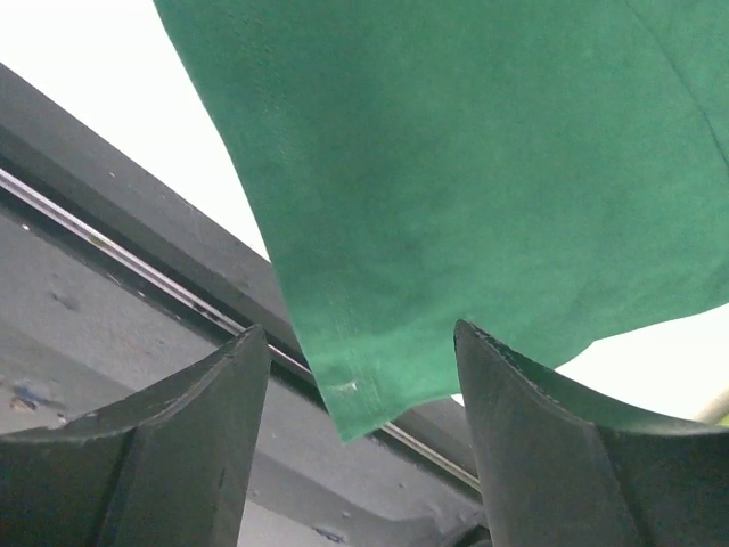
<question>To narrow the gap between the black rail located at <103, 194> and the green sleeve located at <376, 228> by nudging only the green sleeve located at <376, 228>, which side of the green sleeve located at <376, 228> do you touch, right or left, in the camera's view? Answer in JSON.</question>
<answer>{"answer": "right"}</answer>
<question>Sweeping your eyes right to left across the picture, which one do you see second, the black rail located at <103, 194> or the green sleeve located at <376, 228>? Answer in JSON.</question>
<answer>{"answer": "the black rail"}</answer>
